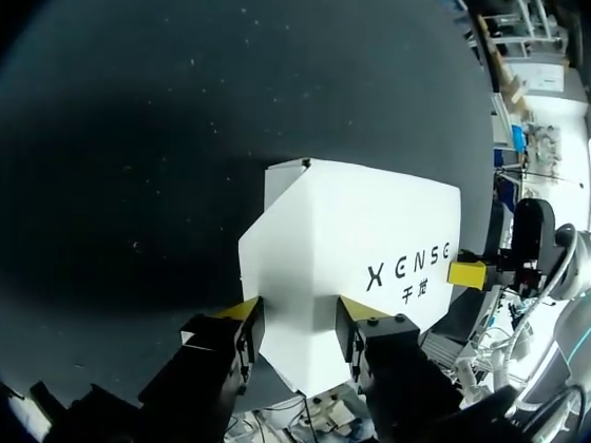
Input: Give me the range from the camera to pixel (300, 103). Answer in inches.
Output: Pixel (300, 103) has a depth from the camera of 5.0 in.
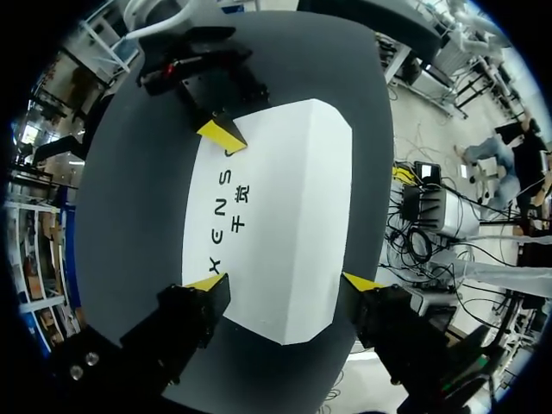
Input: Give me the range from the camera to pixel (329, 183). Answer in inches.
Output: Pixel (329, 183) has a depth from the camera of 5.2 in.
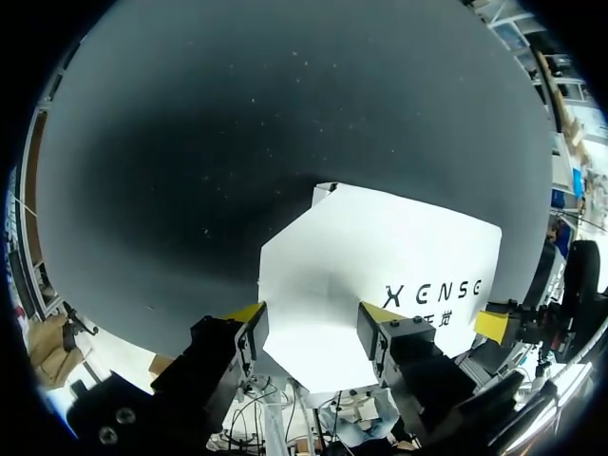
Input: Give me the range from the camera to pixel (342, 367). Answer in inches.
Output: Pixel (342, 367) has a depth from the camera of 4.7 in.
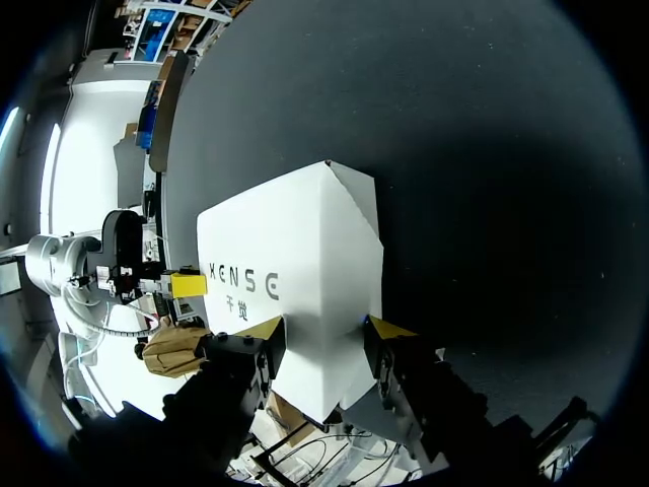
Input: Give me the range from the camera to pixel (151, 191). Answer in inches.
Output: Pixel (151, 191) has a depth from the camera of 37.9 in.
